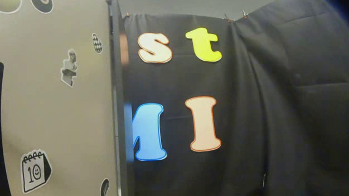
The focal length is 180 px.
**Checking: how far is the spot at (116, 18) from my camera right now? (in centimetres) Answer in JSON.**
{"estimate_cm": 40}

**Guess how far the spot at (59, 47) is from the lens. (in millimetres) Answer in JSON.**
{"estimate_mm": 190}

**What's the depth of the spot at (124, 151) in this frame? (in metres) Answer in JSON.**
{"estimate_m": 0.33}

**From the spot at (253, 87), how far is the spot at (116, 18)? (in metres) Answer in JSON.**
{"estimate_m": 0.74}

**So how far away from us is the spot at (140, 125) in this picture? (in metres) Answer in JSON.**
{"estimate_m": 0.79}

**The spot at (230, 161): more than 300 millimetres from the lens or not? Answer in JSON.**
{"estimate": true}

